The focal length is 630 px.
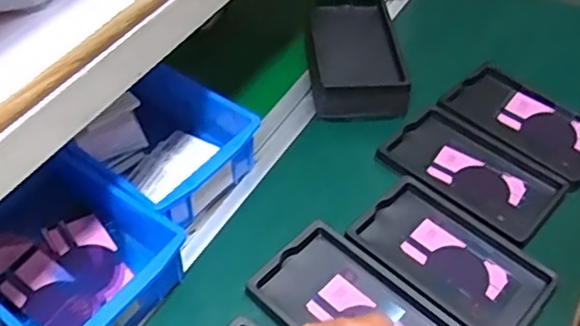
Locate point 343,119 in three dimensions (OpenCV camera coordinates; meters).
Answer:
(0.056, -0.046, 0.653)

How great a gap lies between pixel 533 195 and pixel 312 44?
0.879ft

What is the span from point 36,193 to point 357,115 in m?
0.322

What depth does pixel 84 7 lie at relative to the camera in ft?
1.318

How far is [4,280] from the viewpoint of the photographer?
494 millimetres

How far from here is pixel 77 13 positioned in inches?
15.61

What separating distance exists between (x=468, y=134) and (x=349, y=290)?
0.221 m

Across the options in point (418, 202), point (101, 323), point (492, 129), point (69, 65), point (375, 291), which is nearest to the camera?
point (69, 65)

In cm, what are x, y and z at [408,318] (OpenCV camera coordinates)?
(9.5, 12.5, 50.5)

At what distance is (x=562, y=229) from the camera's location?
0.821 m

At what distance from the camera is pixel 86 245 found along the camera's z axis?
1.709 feet

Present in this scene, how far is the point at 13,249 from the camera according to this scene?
0.521 meters

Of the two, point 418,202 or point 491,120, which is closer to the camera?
point 418,202

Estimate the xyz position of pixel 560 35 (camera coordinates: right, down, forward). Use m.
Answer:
(0.372, -0.176, 0.858)

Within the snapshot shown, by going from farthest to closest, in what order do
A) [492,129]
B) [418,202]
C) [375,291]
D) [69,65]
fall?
[492,129] > [418,202] > [375,291] > [69,65]

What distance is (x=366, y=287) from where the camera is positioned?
20.77 inches

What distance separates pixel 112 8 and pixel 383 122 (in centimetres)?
33.6

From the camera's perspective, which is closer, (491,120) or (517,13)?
(491,120)

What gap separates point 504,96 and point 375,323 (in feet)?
1.210

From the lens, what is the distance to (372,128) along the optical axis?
2.171 ft

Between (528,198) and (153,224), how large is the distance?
1.139 feet

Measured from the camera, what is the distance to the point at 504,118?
0.657m

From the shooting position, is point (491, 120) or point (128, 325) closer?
point (128, 325)
